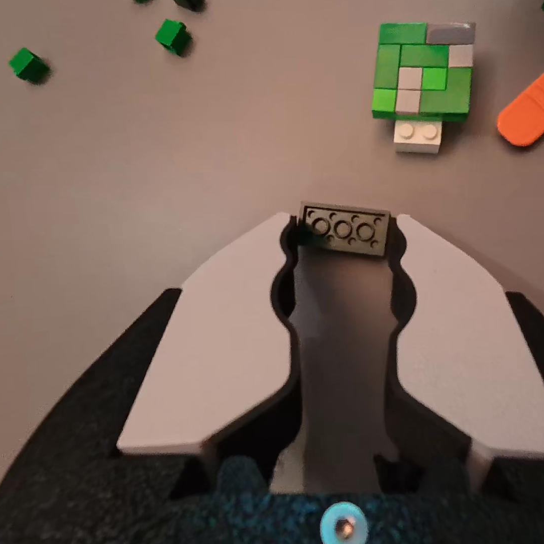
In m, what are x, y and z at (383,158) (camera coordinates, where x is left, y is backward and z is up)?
(-0.042, -0.144, 0.043)

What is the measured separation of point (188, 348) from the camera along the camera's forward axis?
84 millimetres

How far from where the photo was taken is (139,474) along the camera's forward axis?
0.065 m

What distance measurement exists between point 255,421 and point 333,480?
0.092 metres

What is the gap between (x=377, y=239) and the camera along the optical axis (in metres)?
0.136

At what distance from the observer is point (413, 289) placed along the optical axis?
3.56 inches

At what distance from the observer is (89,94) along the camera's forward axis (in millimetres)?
184

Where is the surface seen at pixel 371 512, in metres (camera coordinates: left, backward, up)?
(-0.013, -0.052, -0.030)

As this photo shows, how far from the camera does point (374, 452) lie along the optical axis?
0.140 meters

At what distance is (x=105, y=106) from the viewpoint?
18.1 centimetres

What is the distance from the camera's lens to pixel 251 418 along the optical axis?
2.73 inches

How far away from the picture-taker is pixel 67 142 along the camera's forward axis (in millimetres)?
186

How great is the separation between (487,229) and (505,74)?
5.8 cm

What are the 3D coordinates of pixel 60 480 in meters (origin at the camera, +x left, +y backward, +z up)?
(0.029, -0.066, -0.029)
